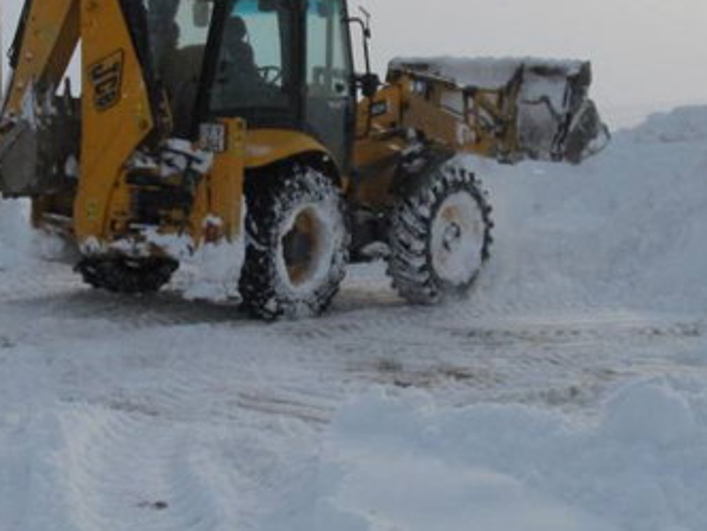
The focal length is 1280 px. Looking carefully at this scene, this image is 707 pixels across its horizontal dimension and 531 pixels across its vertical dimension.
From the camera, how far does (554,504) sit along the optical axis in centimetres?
449

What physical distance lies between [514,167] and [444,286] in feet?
17.9

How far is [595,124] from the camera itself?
53.8ft

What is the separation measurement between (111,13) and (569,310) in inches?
182

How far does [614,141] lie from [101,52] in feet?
30.7

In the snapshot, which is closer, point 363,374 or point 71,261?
point 363,374

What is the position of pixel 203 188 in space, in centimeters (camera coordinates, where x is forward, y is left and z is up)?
(913, 108, 55)

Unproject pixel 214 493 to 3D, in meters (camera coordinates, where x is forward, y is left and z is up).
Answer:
(5.11, 0.56, -0.92)

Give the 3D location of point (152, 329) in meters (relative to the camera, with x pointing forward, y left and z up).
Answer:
(9.02, 1.43, -0.45)

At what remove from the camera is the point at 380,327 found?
32.2 ft

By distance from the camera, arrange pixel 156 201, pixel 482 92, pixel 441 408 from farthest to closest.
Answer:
pixel 482 92 > pixel 156 201 > pixel 441 408

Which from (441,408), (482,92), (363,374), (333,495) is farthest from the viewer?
(482,92)

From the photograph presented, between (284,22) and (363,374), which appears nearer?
(363,374)

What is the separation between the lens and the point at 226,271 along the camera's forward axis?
30.3ft

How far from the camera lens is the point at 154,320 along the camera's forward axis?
9521mm

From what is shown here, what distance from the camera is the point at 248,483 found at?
5.35 meters

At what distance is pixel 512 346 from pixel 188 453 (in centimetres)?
385

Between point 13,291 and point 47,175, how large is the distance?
155 cm

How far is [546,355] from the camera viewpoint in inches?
345

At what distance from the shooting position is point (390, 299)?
1154cm

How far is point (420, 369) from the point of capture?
8143mm

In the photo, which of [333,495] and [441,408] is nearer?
[333,495]

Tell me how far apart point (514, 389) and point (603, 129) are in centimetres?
965
